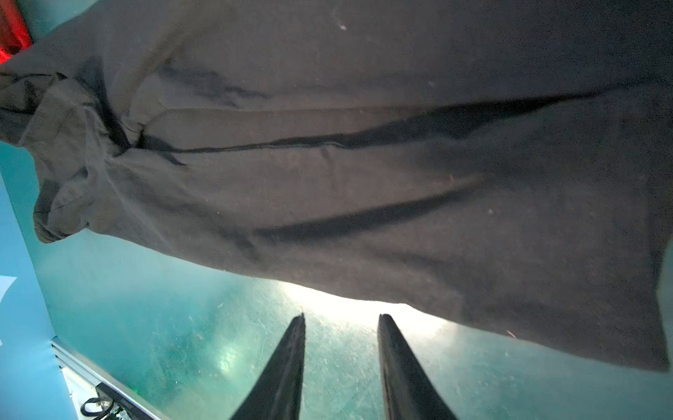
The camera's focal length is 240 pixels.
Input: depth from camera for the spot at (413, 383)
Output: about 62 millimeters
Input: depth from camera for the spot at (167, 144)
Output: about 228 millimeters
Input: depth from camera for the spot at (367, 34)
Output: about 138 millimeters
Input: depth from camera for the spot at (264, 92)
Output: about 172 millimeters
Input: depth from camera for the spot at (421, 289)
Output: about 160 millimeters
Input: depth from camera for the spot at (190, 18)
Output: about 184 millimeters
